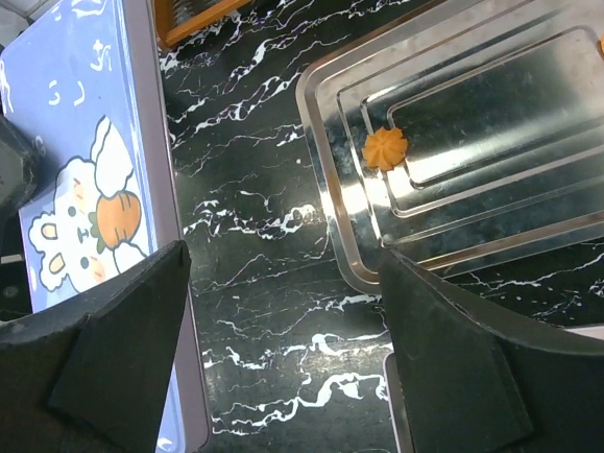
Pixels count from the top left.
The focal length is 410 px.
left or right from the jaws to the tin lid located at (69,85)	Left.
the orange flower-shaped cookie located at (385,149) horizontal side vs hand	Right.
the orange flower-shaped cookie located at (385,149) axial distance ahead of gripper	210 millimetres.
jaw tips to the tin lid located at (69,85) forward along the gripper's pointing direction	69 millimetres.
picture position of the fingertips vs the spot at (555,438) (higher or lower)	Higher.
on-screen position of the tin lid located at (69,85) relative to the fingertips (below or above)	Above.
